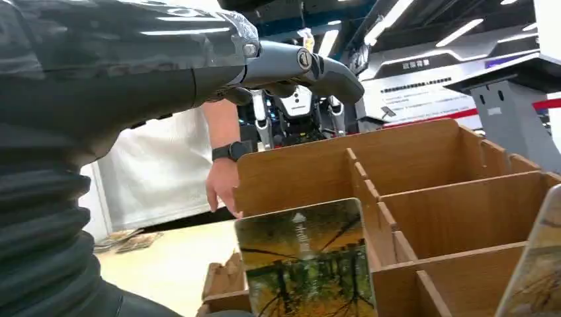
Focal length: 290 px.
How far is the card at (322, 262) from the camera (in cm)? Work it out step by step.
True span ≈ 5.3 cm
Edges: (245, 275), (366, 256)
Apparent span = √((366 - 245)² + (275 - 256)²) = 122 px
Depth = focal length × true span / apparent span = 290 × 5.3 / 122 = 12.6 cm
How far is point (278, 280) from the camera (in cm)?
12.4
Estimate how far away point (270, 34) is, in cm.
431.8
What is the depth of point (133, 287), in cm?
36.5
